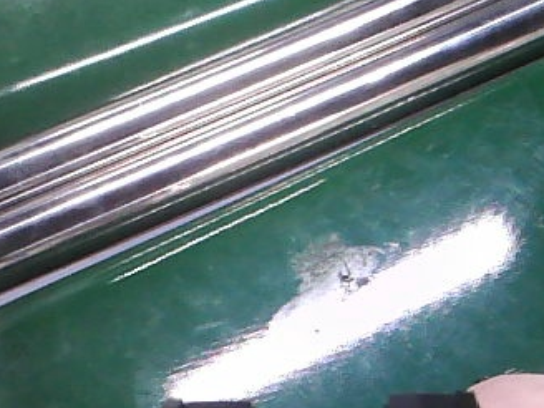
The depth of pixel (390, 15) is 434 millimetres.
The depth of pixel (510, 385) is 246 millimetres.
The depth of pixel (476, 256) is 342 millimetres.
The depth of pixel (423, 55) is 416 millimetres.
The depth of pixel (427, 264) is 343 millimetres.
